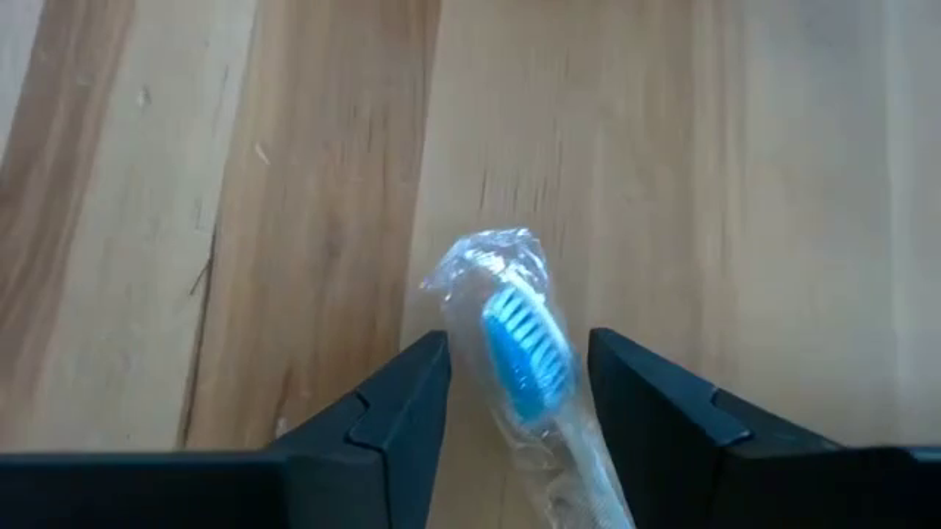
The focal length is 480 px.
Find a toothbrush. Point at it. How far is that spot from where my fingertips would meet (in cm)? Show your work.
Where the fingertips would meet: at (526, 345), depth ≈ 10.9 cm
Toothbrush: at (531, 350), depth ≈ 9.2 cm
Ahead = object depth - fingertip depth = 9.2 - 10.9 = -1.7 cm
Right of the fingertips ≈ -0.1 cm
Down from the fingertips ≈ -0.2 cm
Total distance = √(ahead² + right² + down²) = √((-1.7)² + (-0.1)² + (-0.2)²) = 1.7 cm
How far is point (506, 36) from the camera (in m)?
0.111
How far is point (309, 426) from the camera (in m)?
0.062
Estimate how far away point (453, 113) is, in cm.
10.7
